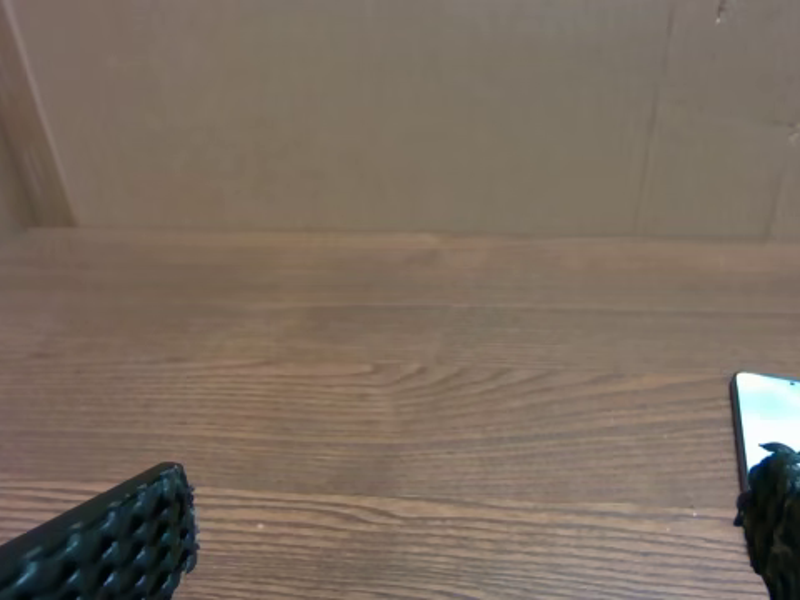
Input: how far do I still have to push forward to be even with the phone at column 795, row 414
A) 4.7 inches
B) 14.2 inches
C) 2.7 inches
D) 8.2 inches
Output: D
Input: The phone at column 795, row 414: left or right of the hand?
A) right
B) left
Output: A
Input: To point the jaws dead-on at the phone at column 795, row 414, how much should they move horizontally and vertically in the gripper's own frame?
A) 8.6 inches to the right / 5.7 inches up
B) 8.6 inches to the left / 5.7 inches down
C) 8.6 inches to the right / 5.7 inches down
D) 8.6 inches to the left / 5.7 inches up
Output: C
